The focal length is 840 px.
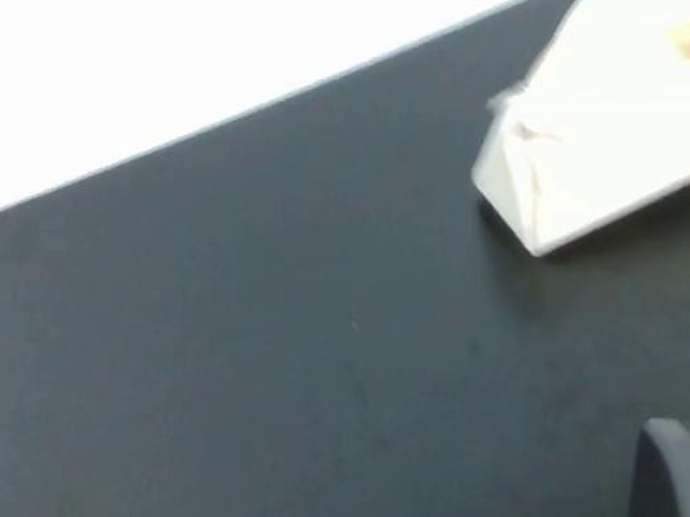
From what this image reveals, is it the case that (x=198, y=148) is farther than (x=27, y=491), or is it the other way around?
(x=198, y=148)

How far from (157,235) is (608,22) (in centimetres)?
30.6

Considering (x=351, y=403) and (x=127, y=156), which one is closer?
(x=351, y=403)

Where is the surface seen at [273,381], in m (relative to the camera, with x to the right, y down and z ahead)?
(-0.040, 0.069, 0.471)

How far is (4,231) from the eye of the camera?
1.907 feet

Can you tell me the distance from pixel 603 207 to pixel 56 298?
13.27 inches

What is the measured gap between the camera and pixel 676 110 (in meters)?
0.46

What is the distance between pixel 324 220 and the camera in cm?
54.2

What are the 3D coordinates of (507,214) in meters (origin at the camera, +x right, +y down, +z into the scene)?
(0.095, -0.026, 0.491)

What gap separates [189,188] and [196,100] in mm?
86

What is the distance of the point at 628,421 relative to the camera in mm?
416

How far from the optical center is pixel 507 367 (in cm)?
45.0

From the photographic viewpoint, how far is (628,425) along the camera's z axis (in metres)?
0.42

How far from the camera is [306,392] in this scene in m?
0.46

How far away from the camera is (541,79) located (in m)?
0.46

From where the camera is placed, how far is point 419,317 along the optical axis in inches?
18.98

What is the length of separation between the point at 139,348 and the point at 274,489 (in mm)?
129

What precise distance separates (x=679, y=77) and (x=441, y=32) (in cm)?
23.5

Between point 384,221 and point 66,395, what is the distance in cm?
21.6

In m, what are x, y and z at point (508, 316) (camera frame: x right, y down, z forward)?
(0.092, 0.033, 0.470)

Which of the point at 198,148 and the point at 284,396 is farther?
the point at 198,148
